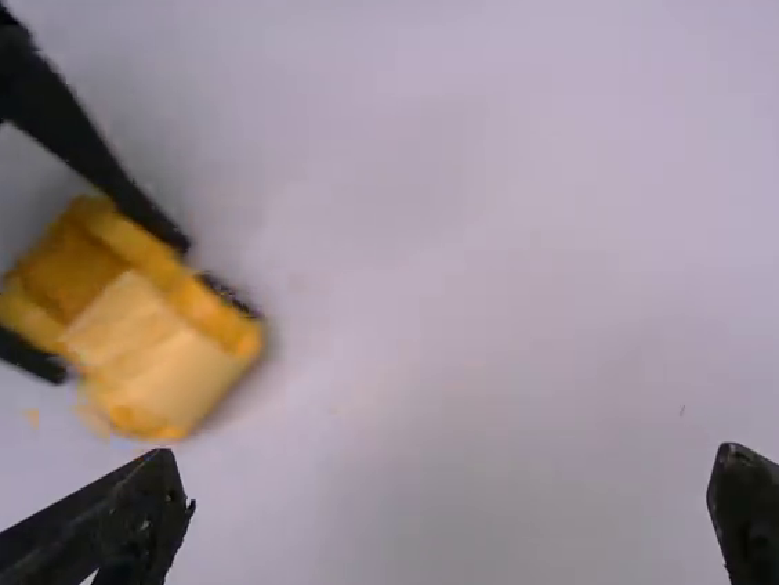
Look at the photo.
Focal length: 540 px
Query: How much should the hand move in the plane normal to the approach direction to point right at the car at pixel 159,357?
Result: Left 9.9 centimetres; down 3.3 centimetres.
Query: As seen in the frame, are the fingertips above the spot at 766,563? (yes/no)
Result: Yes.
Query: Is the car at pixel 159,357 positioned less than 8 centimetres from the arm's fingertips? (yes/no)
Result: No.
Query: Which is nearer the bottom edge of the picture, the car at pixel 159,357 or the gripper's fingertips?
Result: The gripper's fingertips.
